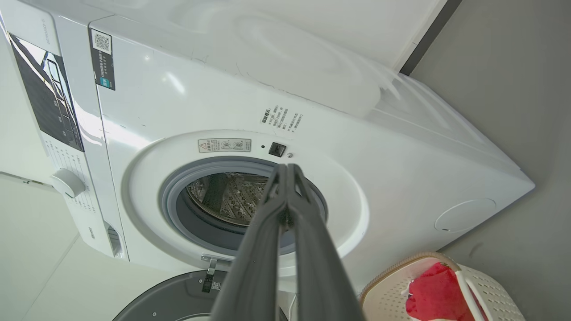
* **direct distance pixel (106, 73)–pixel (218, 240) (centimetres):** 44.1
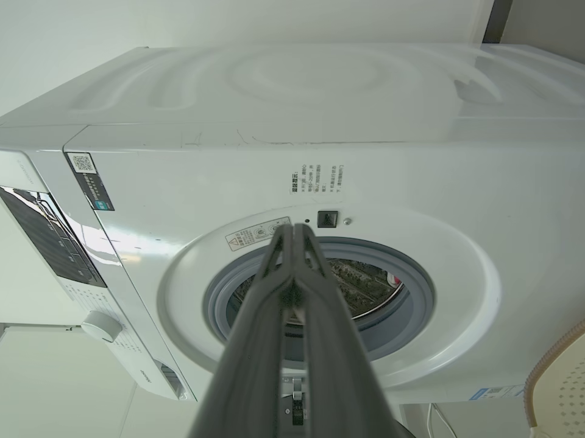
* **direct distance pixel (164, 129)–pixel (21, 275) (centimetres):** 137.8
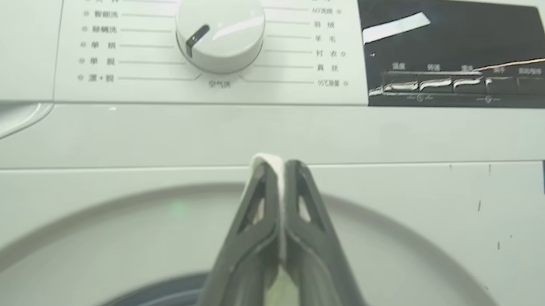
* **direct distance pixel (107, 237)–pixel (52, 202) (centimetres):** 3.9
